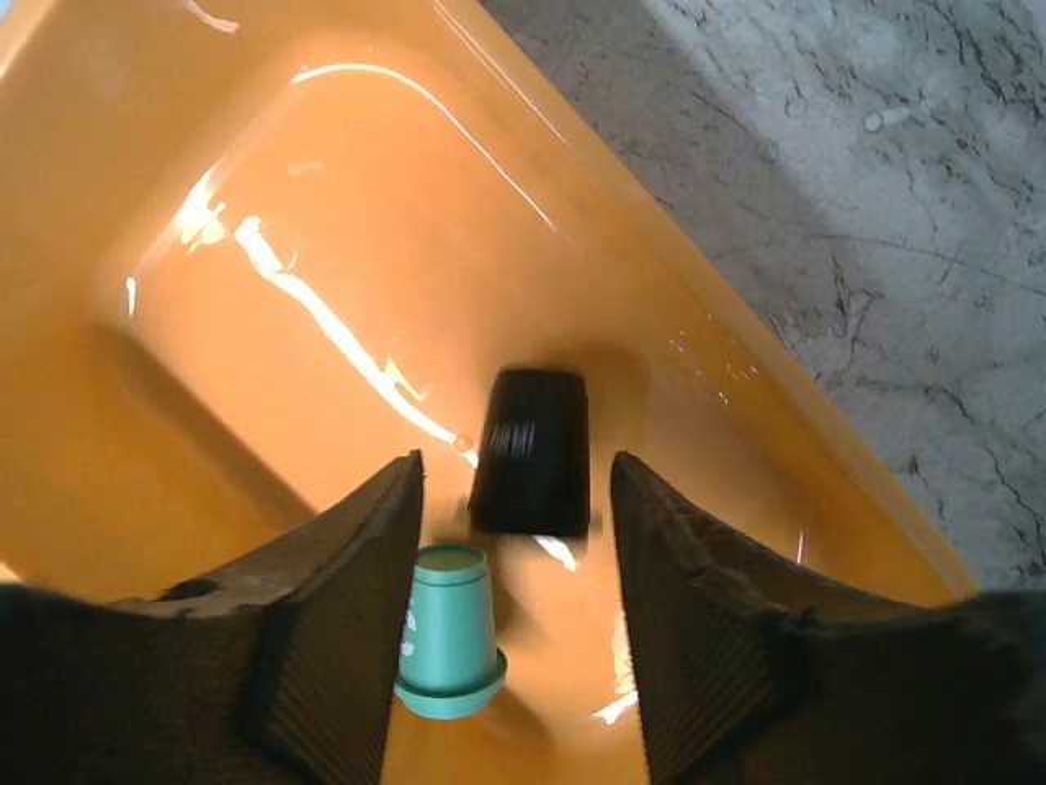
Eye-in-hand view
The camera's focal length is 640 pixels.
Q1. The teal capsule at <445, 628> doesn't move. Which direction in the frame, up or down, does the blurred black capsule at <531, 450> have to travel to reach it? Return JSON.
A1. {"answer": "down"}

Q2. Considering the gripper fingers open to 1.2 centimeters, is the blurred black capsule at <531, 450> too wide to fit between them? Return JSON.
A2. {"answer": true}

